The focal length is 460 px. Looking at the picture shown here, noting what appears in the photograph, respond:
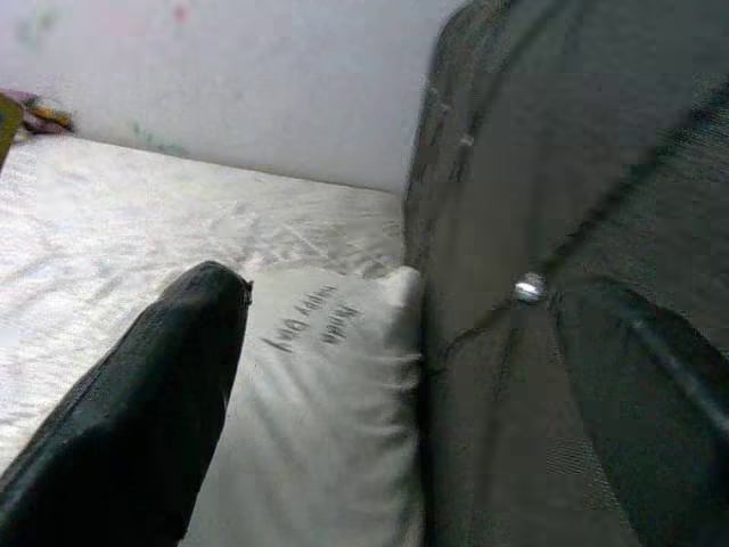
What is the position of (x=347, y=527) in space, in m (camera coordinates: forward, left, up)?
(0.321, 0.012, -0.177)

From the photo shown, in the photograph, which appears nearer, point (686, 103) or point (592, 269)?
point (686, 103)

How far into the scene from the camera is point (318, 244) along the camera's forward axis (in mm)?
1029

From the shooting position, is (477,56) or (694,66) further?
(477,56)

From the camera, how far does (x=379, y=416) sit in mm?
419

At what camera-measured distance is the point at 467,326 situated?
0.391m

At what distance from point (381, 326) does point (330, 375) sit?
0.120 m

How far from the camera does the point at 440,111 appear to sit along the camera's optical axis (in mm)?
839

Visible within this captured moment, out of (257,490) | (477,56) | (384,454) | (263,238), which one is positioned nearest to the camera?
(257,490)

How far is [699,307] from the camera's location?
0.465ft

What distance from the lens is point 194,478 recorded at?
7.5cm

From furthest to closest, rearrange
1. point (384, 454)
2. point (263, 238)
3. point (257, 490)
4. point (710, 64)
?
point (263, 238), point (384, 454), point (257, 490), point (710, 64)

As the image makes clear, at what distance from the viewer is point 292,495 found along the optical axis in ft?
1.063

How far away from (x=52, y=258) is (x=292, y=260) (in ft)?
1.389

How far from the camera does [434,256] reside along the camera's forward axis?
0.620 metres

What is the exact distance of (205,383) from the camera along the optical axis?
3.00 inches

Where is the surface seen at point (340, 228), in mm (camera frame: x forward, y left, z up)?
(1119, 60, 98)

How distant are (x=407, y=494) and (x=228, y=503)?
0.143 metres

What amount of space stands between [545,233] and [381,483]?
230 millimetres

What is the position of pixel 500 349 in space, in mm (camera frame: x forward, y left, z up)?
(300, -87, -51)

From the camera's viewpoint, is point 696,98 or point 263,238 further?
point 263,238

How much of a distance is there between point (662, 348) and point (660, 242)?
115mm

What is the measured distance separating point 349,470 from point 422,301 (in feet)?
0.981
